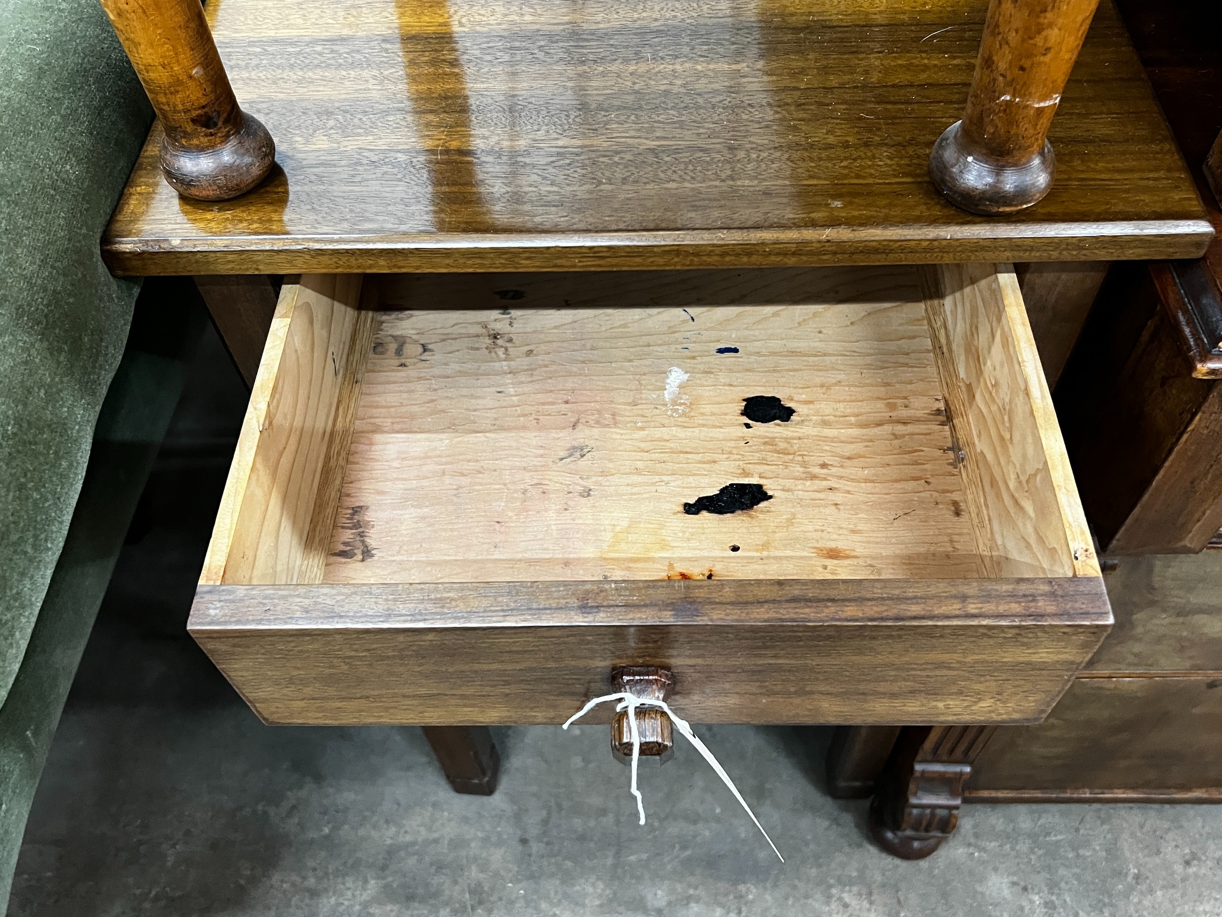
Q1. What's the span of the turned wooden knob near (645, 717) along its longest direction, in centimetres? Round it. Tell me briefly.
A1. 4cm or so.

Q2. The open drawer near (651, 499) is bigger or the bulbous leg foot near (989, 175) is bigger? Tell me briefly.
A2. The open drawer comes out bigger.

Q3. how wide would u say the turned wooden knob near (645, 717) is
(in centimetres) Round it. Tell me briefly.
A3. 2cm wide.

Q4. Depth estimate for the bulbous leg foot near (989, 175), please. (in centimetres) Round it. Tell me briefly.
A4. The camera is 68cm from the bulbous leg foot near (989, 175).

